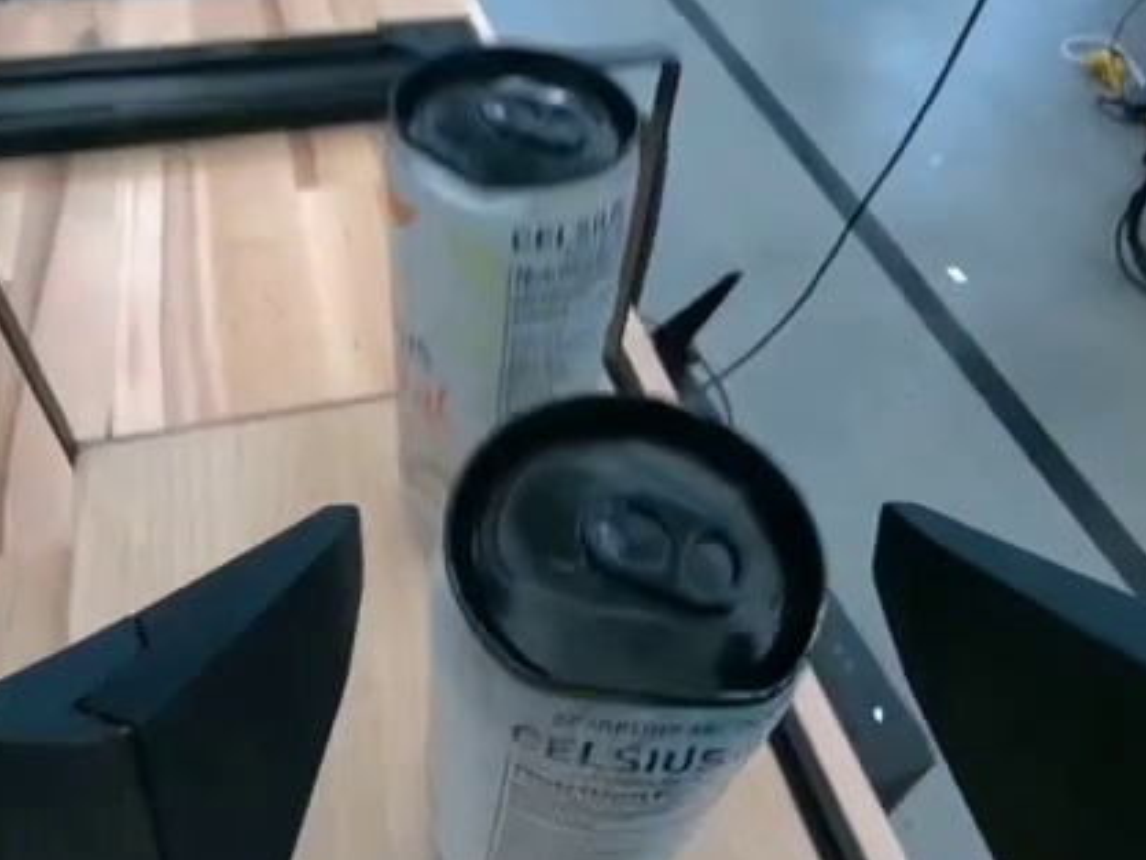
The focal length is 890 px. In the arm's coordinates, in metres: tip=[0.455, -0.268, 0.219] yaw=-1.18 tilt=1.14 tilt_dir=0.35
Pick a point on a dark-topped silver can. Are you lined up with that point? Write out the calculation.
Dark-topped silver can: at (619, 627)
Where the gripper would land if lowered straight down: (623, 570)
Offset right in the image ≈ -0.001 m
Offset up in the image ≈ -0.008 m
Image right, in the arm's axes = (cos(yaw), sin(yaw)) = (cos(-1.18), sin(-1.18)) = (0.381, -0.925)
Image up, in the arm's axes = (-sin(yaw), cos(yaw)) = (0.925, 0.381)
Move = offset right × image right + offset up × image up = -0.001 × (0.381, -0.925) + (-0.008) × (0.925, 0.381) = (-0.008, -0.002) m
Target = tip + move = (0.455, -0.268) + (-0.008, -0.002) = (0.447, -0.270) m
Distance to move = √((-0.008)² + (-0.002)²) = 0.008 m
Lined up (within 0.02 m)? 0.008 < 0.02, so yes
